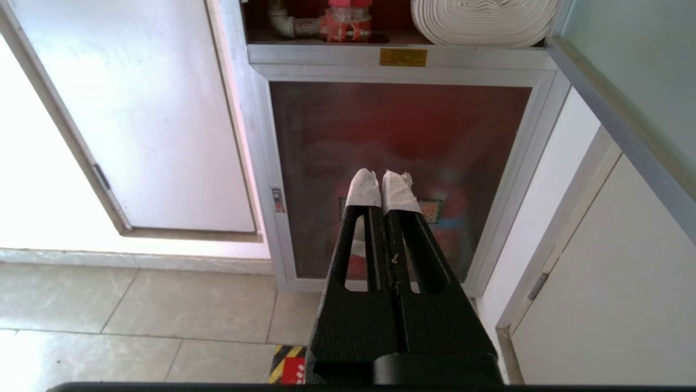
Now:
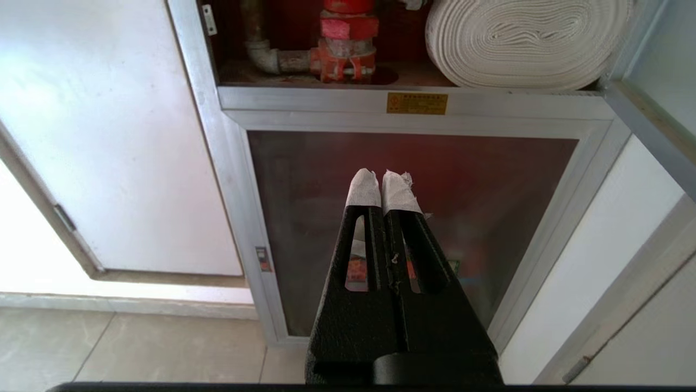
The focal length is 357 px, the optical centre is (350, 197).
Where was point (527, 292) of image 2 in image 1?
[501, 230]
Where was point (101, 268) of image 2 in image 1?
[129, 226]
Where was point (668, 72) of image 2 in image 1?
[586, 25]
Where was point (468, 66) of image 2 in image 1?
[444, 27]
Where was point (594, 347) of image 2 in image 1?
[550, 263]
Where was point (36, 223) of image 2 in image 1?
[76, 181]
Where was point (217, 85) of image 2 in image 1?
[247, 43]
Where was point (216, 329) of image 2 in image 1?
[230, 282]
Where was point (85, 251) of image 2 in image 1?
[116, 210]
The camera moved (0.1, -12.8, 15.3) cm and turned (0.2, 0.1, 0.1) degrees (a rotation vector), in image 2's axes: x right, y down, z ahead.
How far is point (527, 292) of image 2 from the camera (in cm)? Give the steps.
Match in image 1: (501, 230)
Lens distortion: small
With the camera's turn undone = (501, 230) rotated by (-0.2, -0.1, -0.1) degrees = (500, 231)
Shift in y = 231 - 292 = -61 px
Pixels from centre = 231 - 197 = 34 px
Depth = (focal length * move down - pixels from centre * move ahead) / shift = (357 * (-12.8) - 34 * 15.3) / (-61) = (-4569.6 - 520.2) / (-61) = -5089.8 / (-61) = 83.4 cm
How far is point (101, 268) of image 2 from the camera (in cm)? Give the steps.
Match in image 1: (129, 226)
Lens distortion: small
With the camera's turn undone = (129, 226) rotated by (-0.2, -0.1, -0.1) degrees = (128, 228)
Shift in y = 228 - 268 = -40 px
Pixels from centre = 228 - 197 = 31 px
Depth = (focal length * move down - pixels from centre * move ahead) / shift = (357 * (-12.8) - 31 * 15.3) / (-40) = (-4569.6 - 474.3) / (-40) = -5043.9 / (-40) = 126.1 cm
